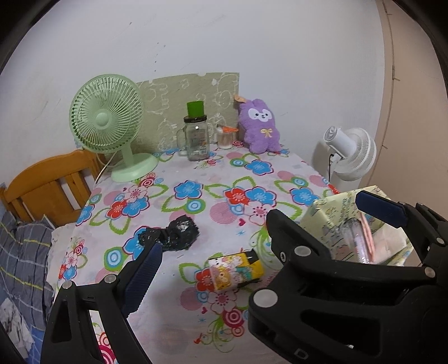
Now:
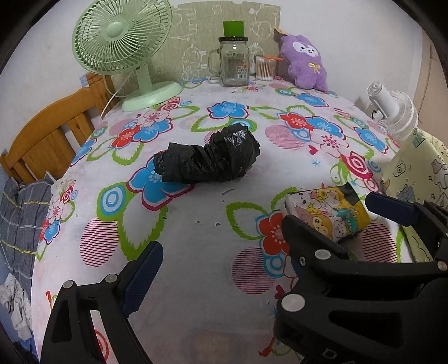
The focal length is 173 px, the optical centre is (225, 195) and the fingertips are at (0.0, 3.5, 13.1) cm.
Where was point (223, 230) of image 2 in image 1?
[176, 278]
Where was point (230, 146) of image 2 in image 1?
[179, 231]
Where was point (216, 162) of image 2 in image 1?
[172, 240]
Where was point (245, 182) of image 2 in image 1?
[190, 250]
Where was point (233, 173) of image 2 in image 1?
[182, 246]
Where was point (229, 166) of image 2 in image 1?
[179, 242]
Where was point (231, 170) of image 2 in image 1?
[181, 245]
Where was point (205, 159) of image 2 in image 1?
[166, 238]
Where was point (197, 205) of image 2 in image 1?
[163, 264]
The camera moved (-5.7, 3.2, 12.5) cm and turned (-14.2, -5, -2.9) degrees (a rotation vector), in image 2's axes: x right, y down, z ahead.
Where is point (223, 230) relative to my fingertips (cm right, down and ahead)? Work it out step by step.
In image 1: (176, 278)
Lens distortion: too large to triangulate
Depth ≈ 14.2 cm
Right of the camera = (x - centre x) · depth / focal length = (223 - 225) · 14.2 / 173 = -0.2 cm
Down from the camera = (y - centre y) · depth / focal length = (230 - 195) · 14.2 / 173 = 2.9 cm
Offset = (right, down, depth) - fingertips = (-0.2, 2.9, 14.2) - (0.0, 3.5, 13.1) = (-0.2, -0.6, 1.1) cm
Between the fingers? maybe
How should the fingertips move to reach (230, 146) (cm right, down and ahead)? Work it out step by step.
In image 1: (179, 231)
Lens distortion: too large to triangulate
Depth ≈ 15.7 cm
Right of the camera ≈ 0.4 cm
Down from the camera ≈ -4.6 cm
Offset = (right, down, depth) - fingertips = (0.4, -4.6, 15.7) - (0.0, 3.5, 13.1) = (0.4, -8.1, 2.6) cm
Between the fingers? no
